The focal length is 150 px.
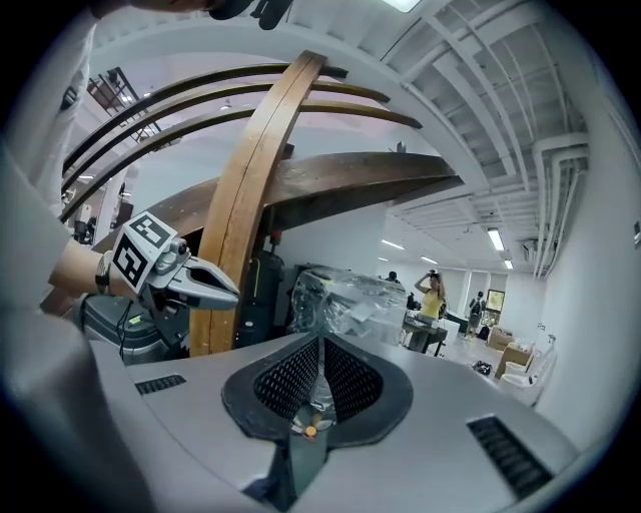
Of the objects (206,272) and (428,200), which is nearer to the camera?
(206,272)

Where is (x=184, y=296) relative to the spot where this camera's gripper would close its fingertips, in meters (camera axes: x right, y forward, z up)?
(-0.181, 0.053, 0.001)

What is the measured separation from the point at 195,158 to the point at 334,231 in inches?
70.94

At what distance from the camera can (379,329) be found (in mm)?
782

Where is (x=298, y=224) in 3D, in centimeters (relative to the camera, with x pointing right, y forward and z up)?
(-30.5, 185.8, 41.1)

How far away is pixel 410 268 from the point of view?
523.9 cm

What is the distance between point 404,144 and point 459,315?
6026 mm

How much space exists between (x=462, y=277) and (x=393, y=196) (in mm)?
5078

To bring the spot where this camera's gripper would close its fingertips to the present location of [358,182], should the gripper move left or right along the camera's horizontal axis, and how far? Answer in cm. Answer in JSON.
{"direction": "right", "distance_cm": 19.4}

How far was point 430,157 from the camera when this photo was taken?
3.362 ft

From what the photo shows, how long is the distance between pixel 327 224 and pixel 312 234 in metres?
0.25

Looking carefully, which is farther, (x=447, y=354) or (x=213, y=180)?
(x=447, y=354)

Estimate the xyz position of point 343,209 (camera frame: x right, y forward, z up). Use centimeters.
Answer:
(25.8, 192.9, 62.9)

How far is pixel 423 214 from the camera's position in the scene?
2.56 m

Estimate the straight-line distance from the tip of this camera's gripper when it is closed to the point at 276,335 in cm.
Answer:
202.5

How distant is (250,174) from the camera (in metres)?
0.44

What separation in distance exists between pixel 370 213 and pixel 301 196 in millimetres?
1953

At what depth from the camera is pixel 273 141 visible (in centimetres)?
45.6

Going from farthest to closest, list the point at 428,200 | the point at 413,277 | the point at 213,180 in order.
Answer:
the point at 413,277
the point at 428,200
the point at 213,180

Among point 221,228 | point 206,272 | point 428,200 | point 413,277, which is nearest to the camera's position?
point 206,272

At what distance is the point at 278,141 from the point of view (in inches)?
18.17

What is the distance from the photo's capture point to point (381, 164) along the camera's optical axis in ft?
2.67

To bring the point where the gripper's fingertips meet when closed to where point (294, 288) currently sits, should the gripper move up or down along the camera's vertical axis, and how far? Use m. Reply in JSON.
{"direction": "down", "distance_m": 0.152}

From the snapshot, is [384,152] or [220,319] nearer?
[220,319]

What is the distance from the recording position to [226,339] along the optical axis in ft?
1.41

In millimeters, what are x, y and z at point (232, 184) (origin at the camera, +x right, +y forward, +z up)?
(-294, 422, 237)

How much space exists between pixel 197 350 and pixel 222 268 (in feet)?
1.04
